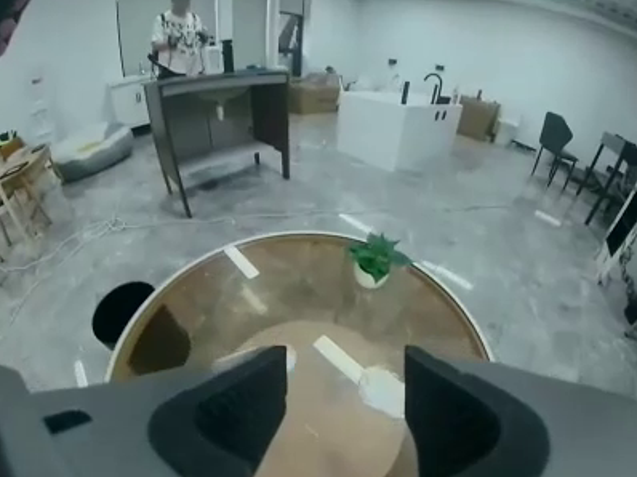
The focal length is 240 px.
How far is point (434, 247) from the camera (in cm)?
121.0
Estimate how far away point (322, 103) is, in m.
3.60
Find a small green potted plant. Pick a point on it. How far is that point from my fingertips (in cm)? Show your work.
Where the fingertips would meet: pixel (329, 344), depth ≈ 10.7 cm
Small green potted plant: pixel (375, 256), depth ≈ 38.2 cm
Ahead = object depth - fingertip depth = 38.2 - 10.7 = 27.5 cm
Right of the fingertips ≈ 5.7 cm
Down from the fingertips ≈ -1.2 cm
Total distance = √(ahead² + right² + down²) = √(27.5² + 5.7² + (-1.2)²) = 28.1 cm
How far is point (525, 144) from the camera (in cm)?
343.8
